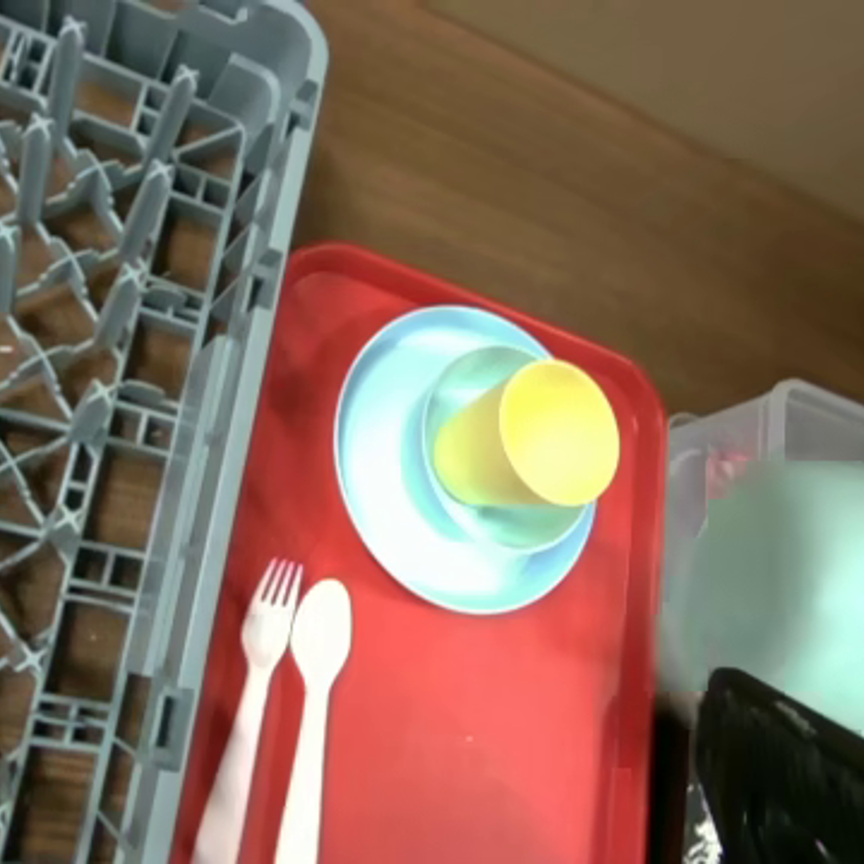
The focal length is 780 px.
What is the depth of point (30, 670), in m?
0.353
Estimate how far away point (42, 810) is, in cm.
34.4
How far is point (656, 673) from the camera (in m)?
0.499
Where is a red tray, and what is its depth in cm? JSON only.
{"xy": [486, 759], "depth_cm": 44.3}
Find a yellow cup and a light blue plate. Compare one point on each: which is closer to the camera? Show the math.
Yellow cup: pixel (524, 452), depth: about 38.6 cm
Light blue plate: pixel (471, 577), depth: about 45.5 cm
Comparison: 38.6 < 45.5
Answer: yellow cup
